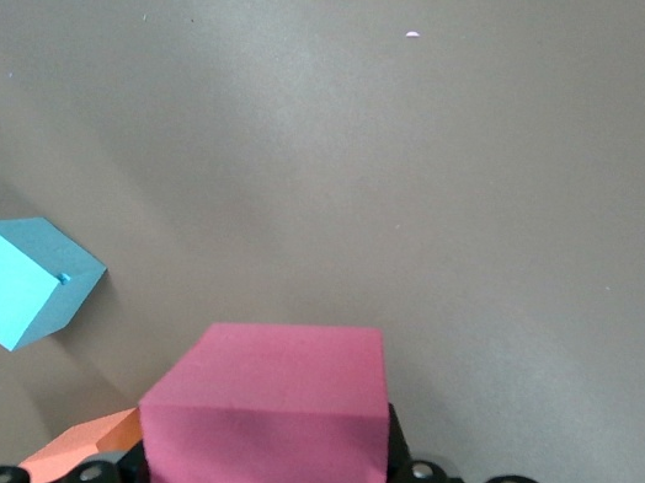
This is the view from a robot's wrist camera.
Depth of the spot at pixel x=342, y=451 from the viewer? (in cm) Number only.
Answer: 10.9
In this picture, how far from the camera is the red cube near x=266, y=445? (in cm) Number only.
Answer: 11.0
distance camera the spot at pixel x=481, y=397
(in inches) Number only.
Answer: 13.2
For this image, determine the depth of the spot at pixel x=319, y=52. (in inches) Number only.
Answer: 12.7
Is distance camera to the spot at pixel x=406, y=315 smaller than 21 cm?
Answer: No.
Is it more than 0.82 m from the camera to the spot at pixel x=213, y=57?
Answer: No.
